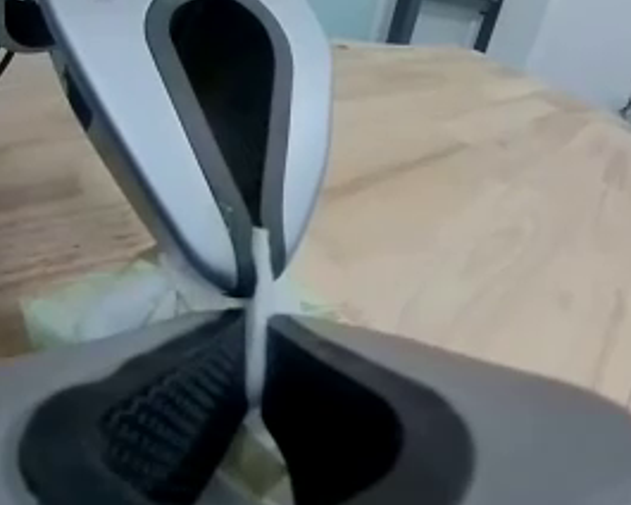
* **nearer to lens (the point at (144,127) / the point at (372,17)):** the point at (144,127)
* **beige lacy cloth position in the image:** no beige lacy cloth in this image
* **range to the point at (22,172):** 222 millimetres
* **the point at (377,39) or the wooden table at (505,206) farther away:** the point at (377,39)
